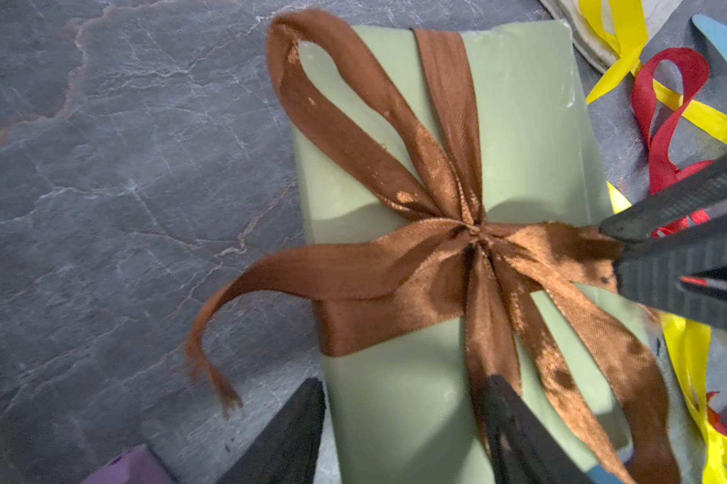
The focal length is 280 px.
### To get my fingers lined up with the red ribbon near (666, 174), which way and how far do I move sideways? (Unit: centimetres)
right: 21.0

### how far away is the red ribbon near (666, 174) from the camera in this shot
(Unit: centimetres) Digits only.
21.5

### What is the remaining forward travel for the fingers to reach the brown ribbon near (455, 265)? (Unit: centimetres) Digits only.
1.8

### Would the gripper have to move left or right to meet the brown ribbon near (455, 265)?
right

